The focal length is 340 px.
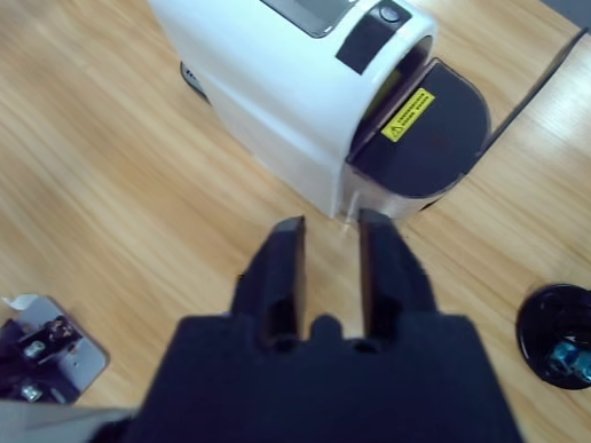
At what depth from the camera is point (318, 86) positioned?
20.7 cm

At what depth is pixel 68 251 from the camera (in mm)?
409

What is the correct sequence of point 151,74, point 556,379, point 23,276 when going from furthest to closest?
point 151,74
point 23,276
point 556,379

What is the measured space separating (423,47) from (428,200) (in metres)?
0.104

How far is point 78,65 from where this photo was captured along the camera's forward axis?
469 mm

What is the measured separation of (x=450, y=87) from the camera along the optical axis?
0.783 feet

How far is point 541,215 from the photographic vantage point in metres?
0.376

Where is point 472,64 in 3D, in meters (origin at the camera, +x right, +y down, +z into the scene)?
(0.227, -0.202, 0.428)

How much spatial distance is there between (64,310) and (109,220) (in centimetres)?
11.0

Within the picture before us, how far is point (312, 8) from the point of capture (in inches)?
7.93

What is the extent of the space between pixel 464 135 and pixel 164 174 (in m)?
0.335

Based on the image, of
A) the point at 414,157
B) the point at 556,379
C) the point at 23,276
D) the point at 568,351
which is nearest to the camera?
the point at 414,157

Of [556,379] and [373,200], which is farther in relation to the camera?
[556,379]

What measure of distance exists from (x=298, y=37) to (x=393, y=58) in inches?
2.25

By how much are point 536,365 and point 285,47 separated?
383 mm

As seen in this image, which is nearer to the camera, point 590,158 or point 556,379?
point 556,379

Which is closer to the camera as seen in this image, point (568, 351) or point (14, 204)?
point (568, 351)

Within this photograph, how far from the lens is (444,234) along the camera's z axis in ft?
1.248

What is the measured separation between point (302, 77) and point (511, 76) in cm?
35.6

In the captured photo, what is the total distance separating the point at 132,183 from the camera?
423mm

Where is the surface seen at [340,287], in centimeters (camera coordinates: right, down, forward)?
(5.1, 7.5, 37.5)

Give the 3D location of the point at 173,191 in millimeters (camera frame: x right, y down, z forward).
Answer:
(-143, -35, 417)

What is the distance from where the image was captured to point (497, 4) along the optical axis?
0.445 metres
